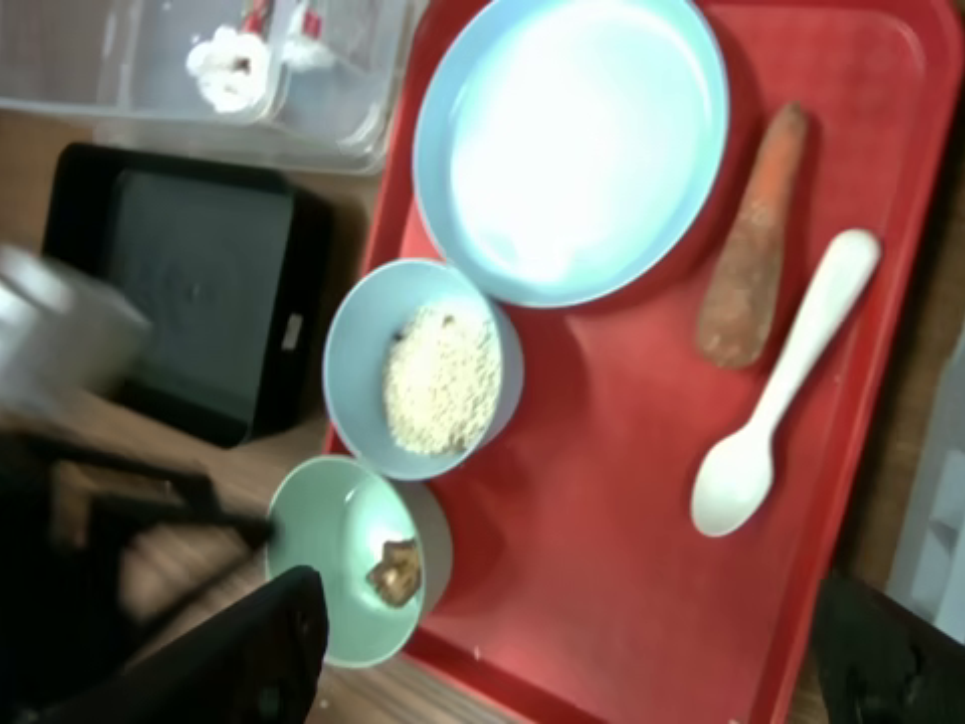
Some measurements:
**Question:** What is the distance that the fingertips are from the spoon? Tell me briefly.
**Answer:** That's about 0.234 metres.

